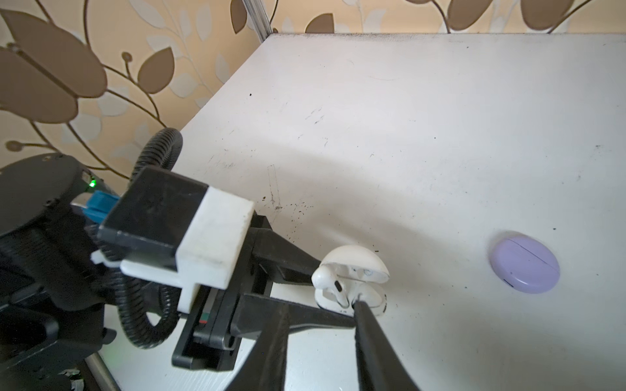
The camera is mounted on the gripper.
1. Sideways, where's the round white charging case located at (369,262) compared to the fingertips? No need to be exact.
The horizontal offset in the image from the tool tip to the round white charging case located at (369,262) is 33 millimetres right.
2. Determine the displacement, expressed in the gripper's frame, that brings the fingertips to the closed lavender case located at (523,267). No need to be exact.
In gripper coordinates, the offset from the fingertips to the closed lavender case located at (523,267) is 190 millimetres right, 63 millimetres down and 92 millimetres forward.
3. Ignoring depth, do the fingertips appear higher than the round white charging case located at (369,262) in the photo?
No.
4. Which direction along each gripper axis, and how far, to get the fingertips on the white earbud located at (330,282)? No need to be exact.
The hand-frame displacement from the fingertips to the white earbud located at (330,282) is 8 millimetres right, 24 millimetres down and 39 millimetres forward.
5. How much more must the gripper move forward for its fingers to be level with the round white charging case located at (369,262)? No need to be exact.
Depth-wise, along the approach, the round white charging case located at (369,262) lies in front of the fingers by 47 millimetres.
